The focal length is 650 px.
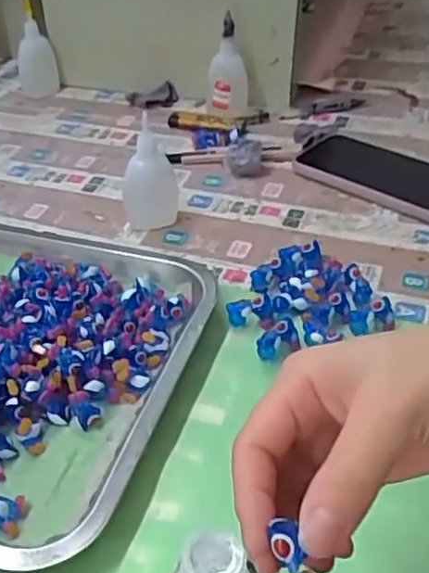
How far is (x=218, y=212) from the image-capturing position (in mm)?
585

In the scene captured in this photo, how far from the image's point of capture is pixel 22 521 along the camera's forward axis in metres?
0.335

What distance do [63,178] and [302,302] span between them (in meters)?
0.298

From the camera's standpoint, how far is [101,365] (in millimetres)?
408

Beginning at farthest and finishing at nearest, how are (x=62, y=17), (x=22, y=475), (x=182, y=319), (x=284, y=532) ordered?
(x=62, y=17) > (x=182, y=319) > (x=22, y=475) > (x=284, y=532)

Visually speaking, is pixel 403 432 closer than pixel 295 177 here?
Yes

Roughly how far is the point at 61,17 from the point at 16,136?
175 mm

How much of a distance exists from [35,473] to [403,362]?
0.228 m

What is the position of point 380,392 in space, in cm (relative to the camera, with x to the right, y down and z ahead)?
(5.5, 3.6, 22.2)

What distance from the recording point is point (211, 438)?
0.383 meters

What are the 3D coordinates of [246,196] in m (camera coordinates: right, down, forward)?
(0.027, -0.080, 0.607)

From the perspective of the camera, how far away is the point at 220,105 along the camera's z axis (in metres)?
0.735

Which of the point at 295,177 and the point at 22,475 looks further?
the point at 295,177

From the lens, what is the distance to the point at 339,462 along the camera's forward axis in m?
0.219

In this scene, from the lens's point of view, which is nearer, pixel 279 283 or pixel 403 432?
pixel 403 432

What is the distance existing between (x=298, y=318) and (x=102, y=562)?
22.2 cm

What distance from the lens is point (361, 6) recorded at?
1037 millimetres

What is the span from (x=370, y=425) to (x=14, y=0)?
2.733 ft

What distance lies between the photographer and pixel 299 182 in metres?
0.623

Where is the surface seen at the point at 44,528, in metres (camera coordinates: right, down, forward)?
(-0.090, 0.130, 0.333)

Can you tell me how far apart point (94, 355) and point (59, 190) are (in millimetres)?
265

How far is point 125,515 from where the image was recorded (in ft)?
1.118

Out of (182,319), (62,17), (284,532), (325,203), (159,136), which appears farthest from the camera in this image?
(62,17)
